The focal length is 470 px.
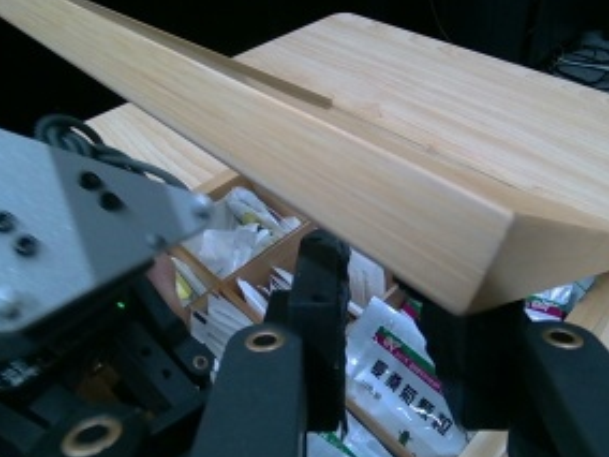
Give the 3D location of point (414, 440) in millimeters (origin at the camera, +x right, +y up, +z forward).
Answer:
(44, -84, 181)

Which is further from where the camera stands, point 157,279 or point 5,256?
point 157,279

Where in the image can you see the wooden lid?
(342, 177)

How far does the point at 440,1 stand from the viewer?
166.1 centimetres

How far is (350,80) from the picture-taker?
535 millimetres

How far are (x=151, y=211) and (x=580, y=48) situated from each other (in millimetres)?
2391

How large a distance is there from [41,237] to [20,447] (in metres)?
0.062

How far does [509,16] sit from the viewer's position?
1.568 m

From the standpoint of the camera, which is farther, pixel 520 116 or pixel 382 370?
pixel 520 116

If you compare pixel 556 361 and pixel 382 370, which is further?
pixel 382 370

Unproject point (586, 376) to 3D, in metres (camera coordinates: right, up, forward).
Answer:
(0.037, -0.020, 0.058)

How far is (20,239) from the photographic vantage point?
11.3 cm

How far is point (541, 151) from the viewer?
400 mm

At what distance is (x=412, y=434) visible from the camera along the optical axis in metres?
0.183

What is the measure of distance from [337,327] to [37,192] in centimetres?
8.5

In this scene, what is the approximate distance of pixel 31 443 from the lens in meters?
0.134

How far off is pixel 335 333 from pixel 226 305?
0.163 metres

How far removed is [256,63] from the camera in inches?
23.37
